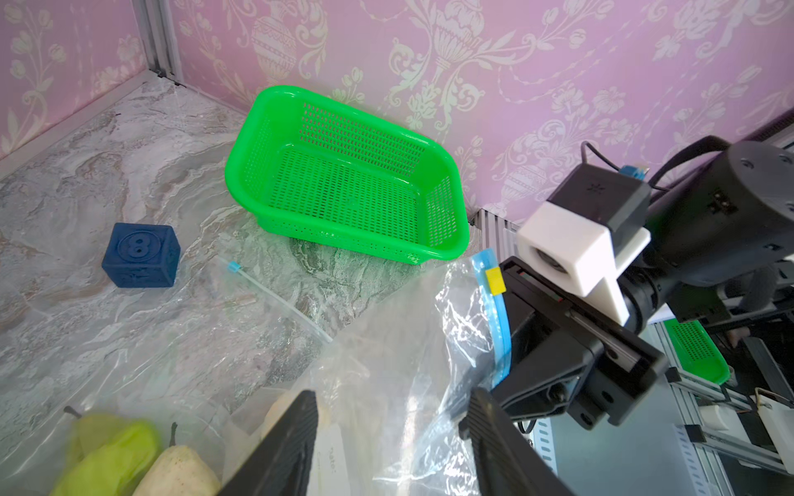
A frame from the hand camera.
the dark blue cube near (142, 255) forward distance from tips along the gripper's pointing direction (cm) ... 21.1
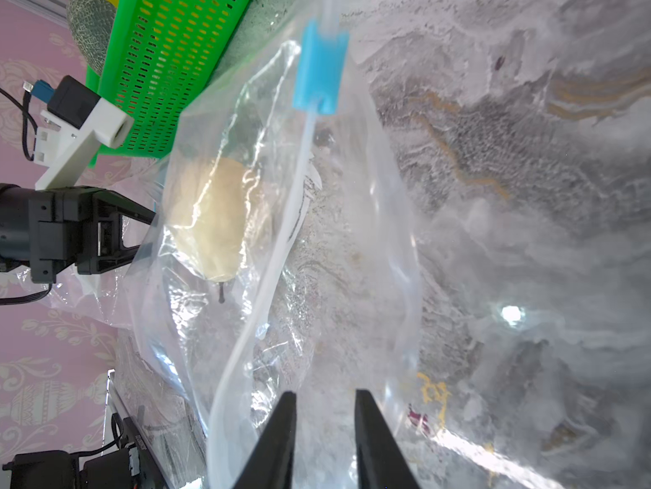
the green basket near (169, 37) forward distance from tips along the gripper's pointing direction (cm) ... 26.5
